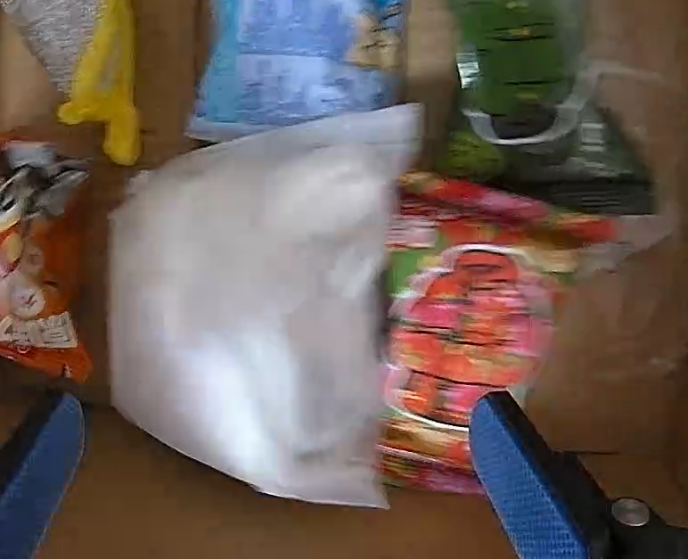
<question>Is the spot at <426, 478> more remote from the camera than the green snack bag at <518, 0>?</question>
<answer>Yes</answer>
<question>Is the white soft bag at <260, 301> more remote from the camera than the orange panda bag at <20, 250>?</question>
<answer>No</answer>
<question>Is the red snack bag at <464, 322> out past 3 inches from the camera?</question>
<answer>Yes</answer>
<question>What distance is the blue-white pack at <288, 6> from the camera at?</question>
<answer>The depth is 0.152 metres.</answer>
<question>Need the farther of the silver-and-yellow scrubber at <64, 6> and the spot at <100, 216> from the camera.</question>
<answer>The more distant is the spot at <100, 216>.</answer>
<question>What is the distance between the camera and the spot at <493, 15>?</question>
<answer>Somewhere near 0.143 metres.</answer>
